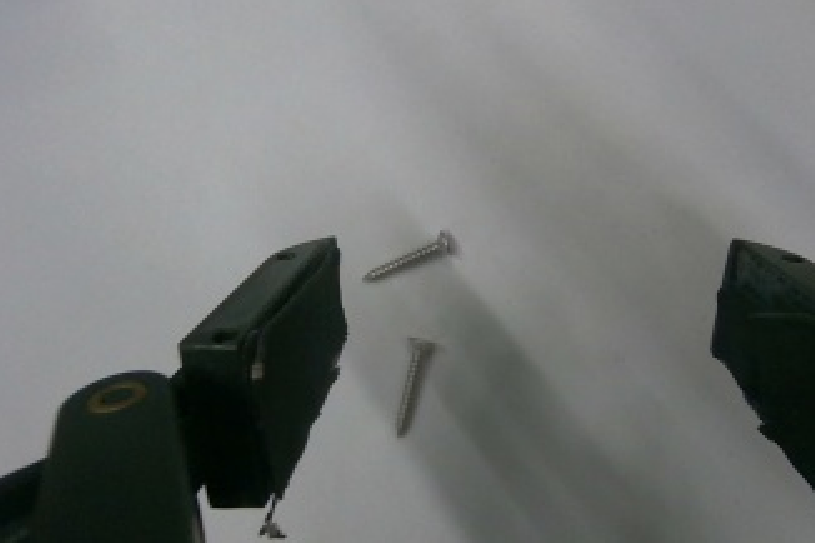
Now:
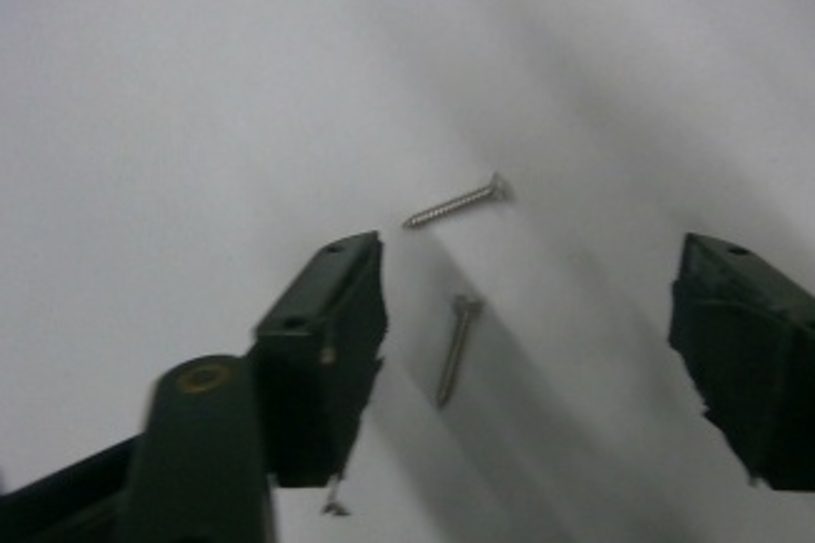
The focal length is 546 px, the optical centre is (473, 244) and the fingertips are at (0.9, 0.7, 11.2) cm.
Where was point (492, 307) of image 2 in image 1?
[443, 347]
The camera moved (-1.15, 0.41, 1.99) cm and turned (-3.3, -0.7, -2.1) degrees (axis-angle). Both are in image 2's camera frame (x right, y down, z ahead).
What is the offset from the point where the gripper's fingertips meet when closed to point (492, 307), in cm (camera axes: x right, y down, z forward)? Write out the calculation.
Match in image 1: (443, 347)
Lens distortion: small
Without the rotation = (443, 347) rotated by (3.3, 0.7, 2.1) degrees = (447, 314)
Disparity in x = 447 − 492 = -45 px
Pixels from centre = 447 − 473 = -26 px
Depth = (focal length × move right − pixels from centre × move ahead) / disparity = (546 × (-1.15) − (-26) × 1.99) / (-45) = (-627.9 − (-51.74)) / (-45) = -576.16 / (-45) = 12.8 cm
Right of the camera = (x − centre x) × depth / focal length = (492 − 473) × 12.8 / 546 = 0.4 cm
Down from the camera = (y − centre y) × depth / focal length = (307 − 244) × 12.8 / 546 = 1.5 cm
Offset = (right, down, depth) − fingertips = (0.4, 1.5, 12.8) − (0.9, 0.7, 11.2) = (-0.5, 0.8, 1.6) cm
Would the fingertips close on that exact spot? maybe
